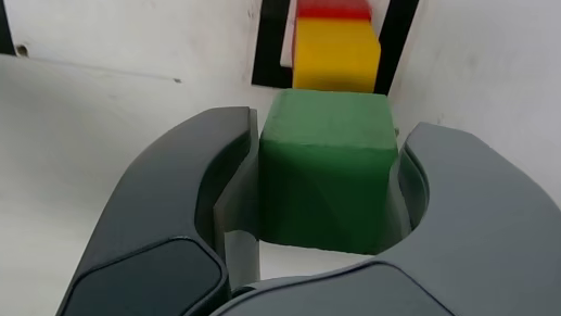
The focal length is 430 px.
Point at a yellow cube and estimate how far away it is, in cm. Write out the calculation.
Pixel: (336, 55)
Edge pixels: (294, 53), (378, 56)
Span in pixels = √((378 - 294)² + (56 - 53)²) = 84 px
Real span ≈ 3.8 cm
Depth = focal length × real span / span in pixels = 430 × 3.8 / 84 = 19.5 cm
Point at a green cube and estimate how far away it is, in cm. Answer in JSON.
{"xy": [329, 151], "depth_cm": 11.0}
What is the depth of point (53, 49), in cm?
29.6
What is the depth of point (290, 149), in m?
0.11
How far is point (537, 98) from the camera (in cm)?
29.3
